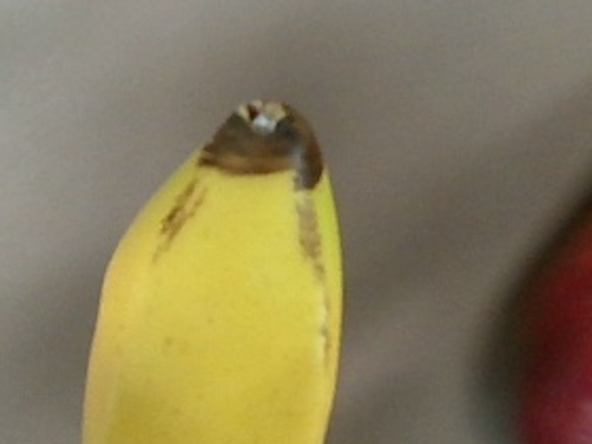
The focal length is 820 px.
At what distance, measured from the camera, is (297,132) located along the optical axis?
117 mm

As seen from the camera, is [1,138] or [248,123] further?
[1,138]

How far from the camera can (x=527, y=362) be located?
0.631 ft

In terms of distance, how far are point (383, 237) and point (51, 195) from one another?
3.13 inches

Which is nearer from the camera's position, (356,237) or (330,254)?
(330,254)

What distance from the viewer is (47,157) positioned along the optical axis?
7.19 inches

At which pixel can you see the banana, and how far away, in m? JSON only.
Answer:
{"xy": [206, 413], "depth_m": 0.110}

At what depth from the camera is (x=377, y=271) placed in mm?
205

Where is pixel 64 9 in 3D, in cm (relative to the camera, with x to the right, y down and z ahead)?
(-4.9, -4.4, 17.4)

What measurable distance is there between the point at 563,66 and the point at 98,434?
5.43 inches

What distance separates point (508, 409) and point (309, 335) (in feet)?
0.43

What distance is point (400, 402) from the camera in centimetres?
21.9

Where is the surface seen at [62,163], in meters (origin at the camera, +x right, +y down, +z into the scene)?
(-0.053, -0.013, 0.183)

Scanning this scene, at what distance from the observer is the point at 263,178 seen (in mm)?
111

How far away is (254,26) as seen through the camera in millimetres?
182

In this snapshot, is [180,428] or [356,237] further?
[356,237]

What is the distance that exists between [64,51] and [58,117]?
0.047 ft

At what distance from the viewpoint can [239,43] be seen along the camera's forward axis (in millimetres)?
182
